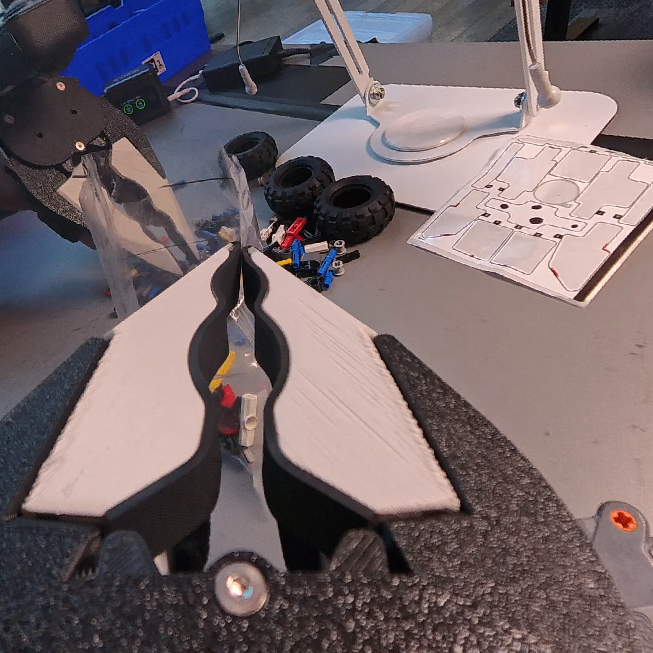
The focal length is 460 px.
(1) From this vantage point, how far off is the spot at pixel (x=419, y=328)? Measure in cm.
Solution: About 26.6 cm
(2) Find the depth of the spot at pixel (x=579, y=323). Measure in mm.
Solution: About 250 mm
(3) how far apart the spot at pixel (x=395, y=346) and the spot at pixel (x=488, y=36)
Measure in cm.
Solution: About 249.4 cm
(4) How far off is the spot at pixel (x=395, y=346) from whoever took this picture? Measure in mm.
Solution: About 99 mm
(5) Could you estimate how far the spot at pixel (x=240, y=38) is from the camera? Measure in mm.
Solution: About 2847 mm
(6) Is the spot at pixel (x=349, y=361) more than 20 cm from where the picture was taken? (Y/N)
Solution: N
